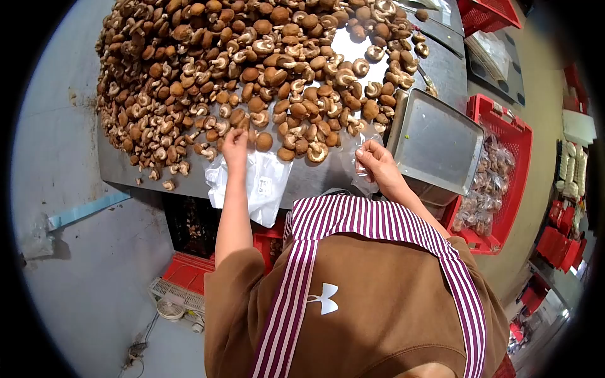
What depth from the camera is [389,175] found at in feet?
1.166

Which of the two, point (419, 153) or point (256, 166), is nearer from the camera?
point (419, 153)

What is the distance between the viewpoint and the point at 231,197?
42.4 centimetres

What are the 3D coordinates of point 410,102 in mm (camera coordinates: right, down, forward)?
(268, -222, 412)

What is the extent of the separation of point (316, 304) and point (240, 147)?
39.2cm

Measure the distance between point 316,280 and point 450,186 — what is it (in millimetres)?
524

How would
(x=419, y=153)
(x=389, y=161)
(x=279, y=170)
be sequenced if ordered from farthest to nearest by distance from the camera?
(x=279, y=170), (x=419, y=153), (x=389, y=161)

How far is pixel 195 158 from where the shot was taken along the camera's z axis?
1.965 feet

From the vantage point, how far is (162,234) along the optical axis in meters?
1.263

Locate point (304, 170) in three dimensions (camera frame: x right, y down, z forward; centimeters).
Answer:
(-0.6, -5.5, 60.0)

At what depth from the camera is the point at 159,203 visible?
4.265 feet

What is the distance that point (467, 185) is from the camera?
47.0 cm

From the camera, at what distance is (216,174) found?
0.578 meters

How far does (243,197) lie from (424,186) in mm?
528

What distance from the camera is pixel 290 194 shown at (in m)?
0.610

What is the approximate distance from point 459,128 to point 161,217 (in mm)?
1885

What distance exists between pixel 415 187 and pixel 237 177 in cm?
52.2

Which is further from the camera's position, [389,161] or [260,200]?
[260,200]

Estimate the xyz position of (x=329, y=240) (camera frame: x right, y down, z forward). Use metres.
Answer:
(0.031, 0.072, 0.261)

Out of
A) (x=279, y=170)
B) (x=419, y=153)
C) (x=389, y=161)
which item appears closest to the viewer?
(x=389, y=161)

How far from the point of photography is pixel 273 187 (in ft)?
1.945

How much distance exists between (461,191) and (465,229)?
353 mm

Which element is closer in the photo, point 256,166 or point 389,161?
point 389,161
